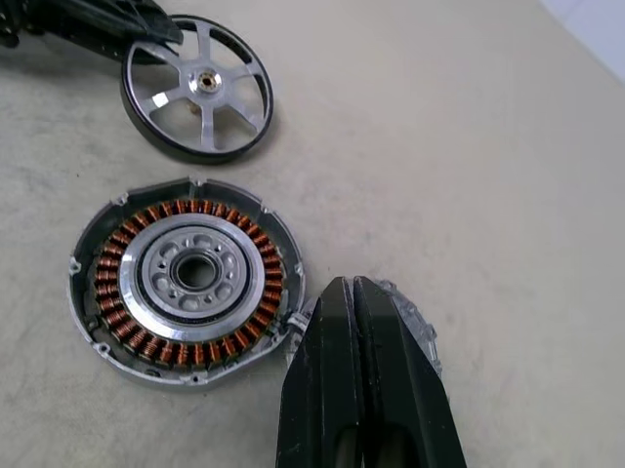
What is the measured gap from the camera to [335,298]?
0.278ft

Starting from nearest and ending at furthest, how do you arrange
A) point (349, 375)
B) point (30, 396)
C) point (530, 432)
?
point (349, 375)
point (30, 396)
point (530, 432)

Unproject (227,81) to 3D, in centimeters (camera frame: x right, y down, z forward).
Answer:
(-4.4, -8.4, 21.3)

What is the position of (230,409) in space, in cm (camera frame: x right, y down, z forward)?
(-3.0, 6.9, 14.9)

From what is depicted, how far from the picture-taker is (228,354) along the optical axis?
143 millimetres

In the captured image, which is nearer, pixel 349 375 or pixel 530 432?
pixel 349 375

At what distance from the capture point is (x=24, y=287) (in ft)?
0.488

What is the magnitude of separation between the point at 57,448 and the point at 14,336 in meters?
0.043

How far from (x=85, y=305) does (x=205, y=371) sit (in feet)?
0.171

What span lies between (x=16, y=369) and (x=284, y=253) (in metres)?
0.107

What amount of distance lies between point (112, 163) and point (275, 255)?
0.306 ft

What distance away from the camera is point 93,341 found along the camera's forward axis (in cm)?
12.4

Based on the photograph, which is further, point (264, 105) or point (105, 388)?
point (264, 105)

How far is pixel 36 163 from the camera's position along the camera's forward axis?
175 mm

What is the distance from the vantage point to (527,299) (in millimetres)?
228

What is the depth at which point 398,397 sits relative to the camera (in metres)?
0.061

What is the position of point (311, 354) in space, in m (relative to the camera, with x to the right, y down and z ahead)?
(0.001, 0.023, 0.071)

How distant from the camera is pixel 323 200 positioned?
0.216 meters

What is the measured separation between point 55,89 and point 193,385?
0.545ft

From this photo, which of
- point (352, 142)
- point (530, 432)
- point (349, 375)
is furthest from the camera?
point (352, 142)

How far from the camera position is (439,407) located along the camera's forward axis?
0.063 metres

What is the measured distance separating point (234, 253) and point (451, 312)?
0.122 meters

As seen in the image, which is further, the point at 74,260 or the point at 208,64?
the point at 208,64
